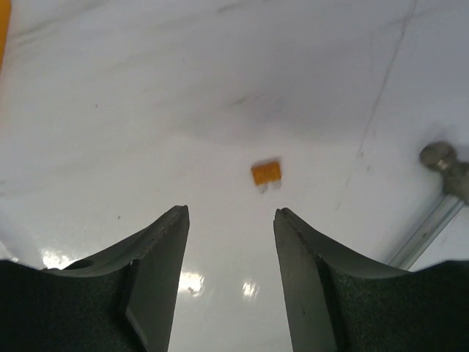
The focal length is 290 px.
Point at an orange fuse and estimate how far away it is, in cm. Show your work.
Location: (266, 171)
Edge pixels: (253, 179), (281, 172)
Span in the image = √((281 − 253)² + (179 − 172)²) = 29 px
Actual span ≈ 1.9 cm
Distance = focal length × actual span / span in the image = 290 × 1.9 / 29 = 19.0 cm
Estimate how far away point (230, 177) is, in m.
0.193
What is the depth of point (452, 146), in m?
0.183
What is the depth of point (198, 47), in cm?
16.9
